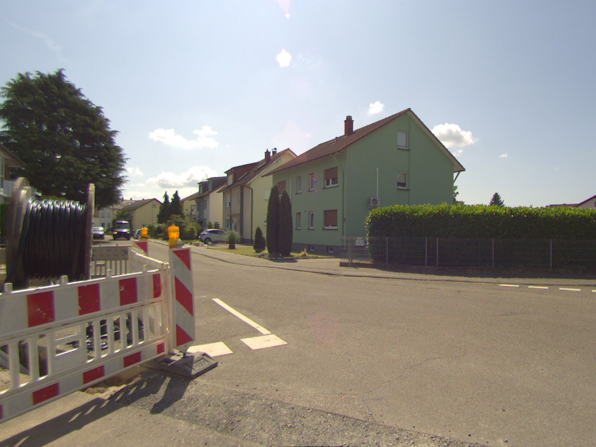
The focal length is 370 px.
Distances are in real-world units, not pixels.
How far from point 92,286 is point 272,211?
35.9 feet

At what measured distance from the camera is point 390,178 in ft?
81.4

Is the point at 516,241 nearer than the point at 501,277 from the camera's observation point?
No

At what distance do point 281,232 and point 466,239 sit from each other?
9168mm

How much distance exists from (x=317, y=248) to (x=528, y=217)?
1457 cm

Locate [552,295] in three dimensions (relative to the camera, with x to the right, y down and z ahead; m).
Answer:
(5.85, 1.58, 8.07)

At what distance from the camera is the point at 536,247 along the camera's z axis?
13.6 meters

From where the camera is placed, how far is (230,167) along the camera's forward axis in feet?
152

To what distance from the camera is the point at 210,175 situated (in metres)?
55.7

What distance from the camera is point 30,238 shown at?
24.7 feet

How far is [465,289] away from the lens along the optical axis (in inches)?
356

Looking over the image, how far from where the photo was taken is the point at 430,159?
2671 cm

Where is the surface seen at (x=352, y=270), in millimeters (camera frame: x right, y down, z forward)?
(2008, 1645, 13297)

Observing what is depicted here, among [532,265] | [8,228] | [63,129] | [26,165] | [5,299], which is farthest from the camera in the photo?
[63,129]

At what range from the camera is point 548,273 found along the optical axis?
12.4 metres

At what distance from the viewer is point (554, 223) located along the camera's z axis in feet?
44.4

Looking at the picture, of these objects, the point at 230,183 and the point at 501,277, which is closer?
the point at 501,277

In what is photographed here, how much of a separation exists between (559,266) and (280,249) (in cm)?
1242

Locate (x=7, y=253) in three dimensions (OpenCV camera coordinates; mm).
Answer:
(-5284, 529, 7060)

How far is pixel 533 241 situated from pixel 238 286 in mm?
11500

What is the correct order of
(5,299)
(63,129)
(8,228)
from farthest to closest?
(63,129), (5,299), (8,228)

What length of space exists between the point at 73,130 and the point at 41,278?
42045 mm

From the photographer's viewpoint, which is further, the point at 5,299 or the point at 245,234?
the point at 245,234
